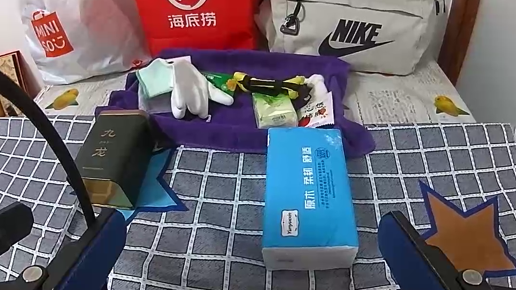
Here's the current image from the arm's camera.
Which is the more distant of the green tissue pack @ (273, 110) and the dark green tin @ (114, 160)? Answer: The green tissue pack
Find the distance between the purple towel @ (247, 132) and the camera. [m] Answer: 0.378 m
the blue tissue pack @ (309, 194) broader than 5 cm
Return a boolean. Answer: True
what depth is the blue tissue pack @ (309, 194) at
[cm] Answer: 27.6 cm
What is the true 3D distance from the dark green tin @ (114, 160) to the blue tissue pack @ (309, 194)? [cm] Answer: 22.0 cm
